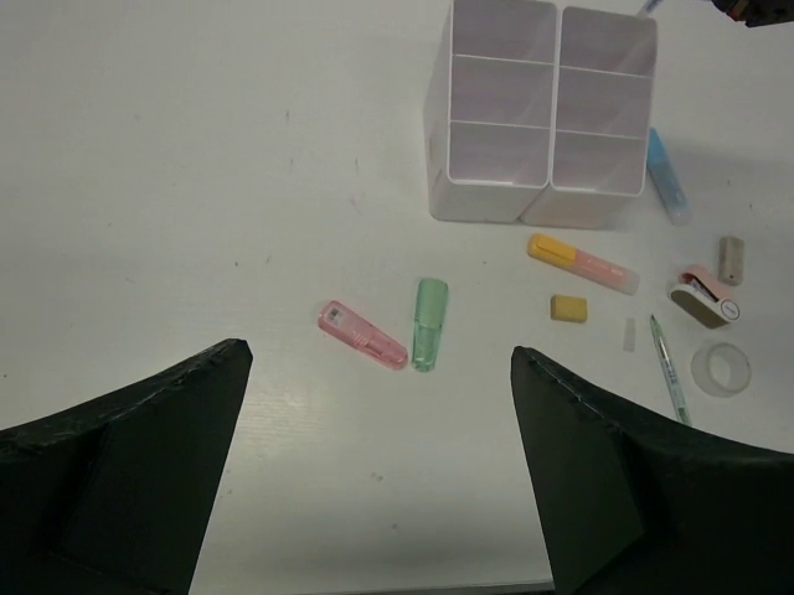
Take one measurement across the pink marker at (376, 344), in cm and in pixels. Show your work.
Physical span ≈ 8.5 cm
Endpoints: (323, 311), (406, 363)
Span in pixels = sqrt((406 - 323)^2 + (363 - 311)^2) = 98 px
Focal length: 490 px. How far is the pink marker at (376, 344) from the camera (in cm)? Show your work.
Depth = focal length * physical span / span in pixels = 490 * 8.5 / 98 = 42.5 cm
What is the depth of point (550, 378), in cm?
11.2
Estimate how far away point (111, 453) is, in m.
0.08
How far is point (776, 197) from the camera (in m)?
0.57
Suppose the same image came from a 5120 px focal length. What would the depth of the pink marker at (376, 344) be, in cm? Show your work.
Depth = focal length * physical span / span in pixels = 5120 * 8.5 / 98 = 444.1 cm
